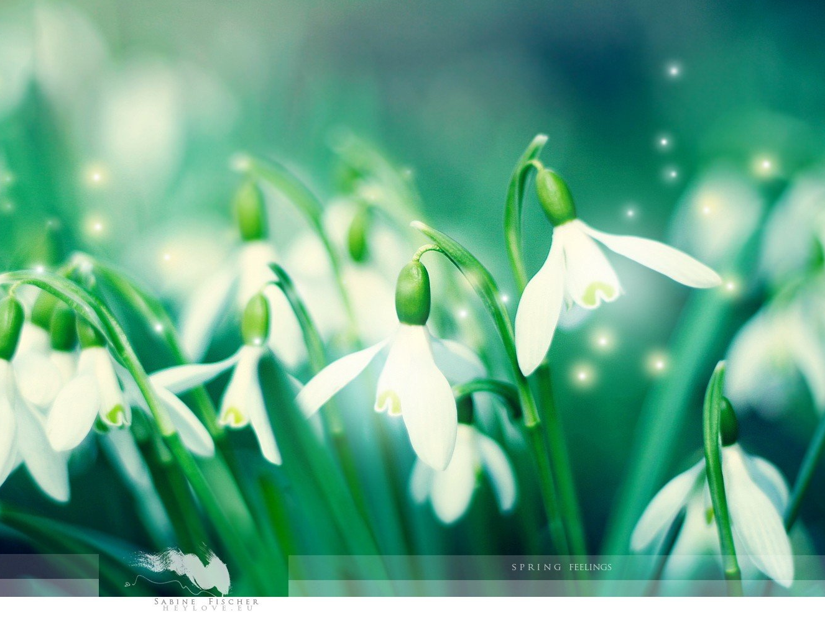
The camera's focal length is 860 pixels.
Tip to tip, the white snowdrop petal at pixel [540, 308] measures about 2.1 cm.
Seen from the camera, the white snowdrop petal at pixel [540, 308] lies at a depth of 11.8 cm.
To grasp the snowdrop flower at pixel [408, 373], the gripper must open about 2.7 cm.
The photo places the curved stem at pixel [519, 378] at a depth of 12.7 cm.
